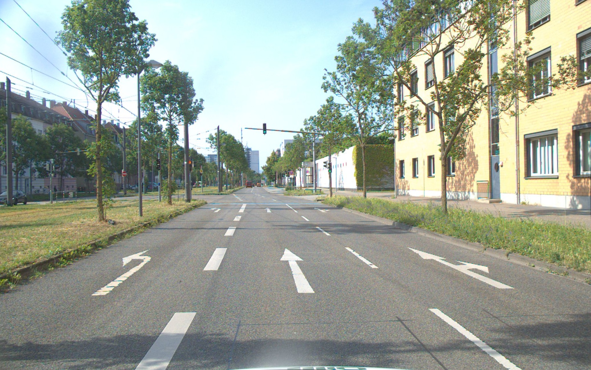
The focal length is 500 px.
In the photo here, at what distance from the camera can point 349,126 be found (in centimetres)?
3194

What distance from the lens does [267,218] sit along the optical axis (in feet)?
68.6

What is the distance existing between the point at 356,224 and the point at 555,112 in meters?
10.9

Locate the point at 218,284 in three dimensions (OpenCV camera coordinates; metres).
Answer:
(-1.22, 1.45, 7.39)

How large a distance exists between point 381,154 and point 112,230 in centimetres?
5425

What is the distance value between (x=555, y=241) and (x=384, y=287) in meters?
4.71

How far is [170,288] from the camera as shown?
7084mm

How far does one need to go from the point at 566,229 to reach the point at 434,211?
549cm

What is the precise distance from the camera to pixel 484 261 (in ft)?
30.8

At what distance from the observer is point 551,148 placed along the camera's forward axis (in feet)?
81.8

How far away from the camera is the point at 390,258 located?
390 inches

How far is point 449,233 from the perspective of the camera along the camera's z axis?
1363cm

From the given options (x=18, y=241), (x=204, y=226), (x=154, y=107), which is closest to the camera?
(x=18, y=241)

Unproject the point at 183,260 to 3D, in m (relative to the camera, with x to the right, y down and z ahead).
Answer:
(-2.25, 1.44, 9.60)

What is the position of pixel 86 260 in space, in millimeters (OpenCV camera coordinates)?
(-4109, 1442, 9567)

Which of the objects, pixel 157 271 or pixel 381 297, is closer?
pixel 381 297

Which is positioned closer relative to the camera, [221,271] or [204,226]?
[221,271]

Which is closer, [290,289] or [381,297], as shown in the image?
[381,297]

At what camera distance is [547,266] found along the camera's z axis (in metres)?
8.85

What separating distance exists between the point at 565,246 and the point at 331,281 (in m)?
5.14

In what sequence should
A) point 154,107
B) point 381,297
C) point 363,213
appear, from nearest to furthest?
point 381,297
point 363,213
point 154,107

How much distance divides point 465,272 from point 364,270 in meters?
1.66

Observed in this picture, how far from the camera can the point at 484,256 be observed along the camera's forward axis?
399 inches
